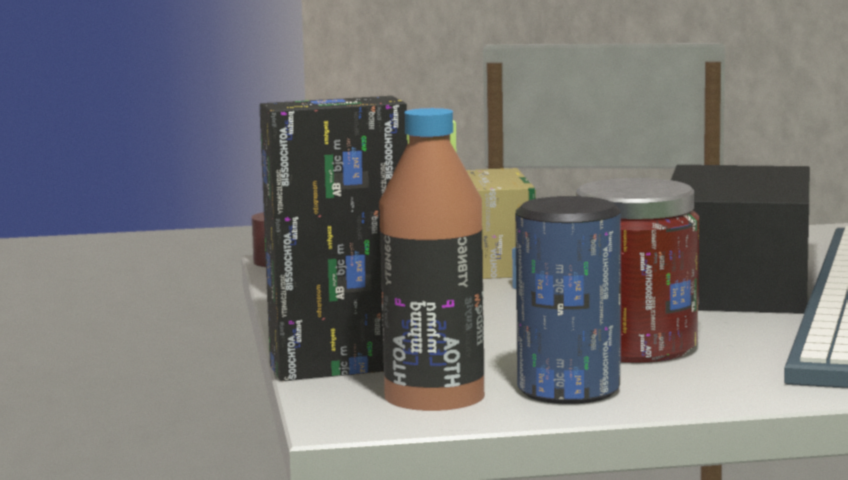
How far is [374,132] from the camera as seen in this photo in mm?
1222

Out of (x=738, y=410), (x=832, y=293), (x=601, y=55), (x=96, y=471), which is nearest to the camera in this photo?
(x=738, y=410)

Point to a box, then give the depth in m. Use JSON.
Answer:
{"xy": [751, 236], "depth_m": 1.377}

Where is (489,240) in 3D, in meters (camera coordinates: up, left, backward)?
(0.000, -0.052, -1.504)

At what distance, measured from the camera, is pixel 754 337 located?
52.07 inches

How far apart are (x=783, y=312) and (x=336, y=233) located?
362 millimetres

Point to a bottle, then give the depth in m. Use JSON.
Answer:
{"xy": [432, 273], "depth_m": 1.152}

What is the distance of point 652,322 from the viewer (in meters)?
1.254

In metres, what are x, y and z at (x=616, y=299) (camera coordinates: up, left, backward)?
(-0.037, -0.121, -1.178)

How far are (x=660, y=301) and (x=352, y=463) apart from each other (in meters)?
0.260

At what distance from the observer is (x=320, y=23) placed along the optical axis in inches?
259.57

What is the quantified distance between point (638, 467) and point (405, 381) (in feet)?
0.504

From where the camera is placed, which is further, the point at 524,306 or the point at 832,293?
the point at 832,293

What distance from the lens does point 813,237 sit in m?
1.636

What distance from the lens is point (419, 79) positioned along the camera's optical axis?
6183mm

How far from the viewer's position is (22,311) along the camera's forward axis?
4970mm

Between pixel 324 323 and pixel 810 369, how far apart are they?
1.038 feet

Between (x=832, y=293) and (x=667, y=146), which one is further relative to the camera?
(x=667, y=146)

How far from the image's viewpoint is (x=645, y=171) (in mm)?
5392
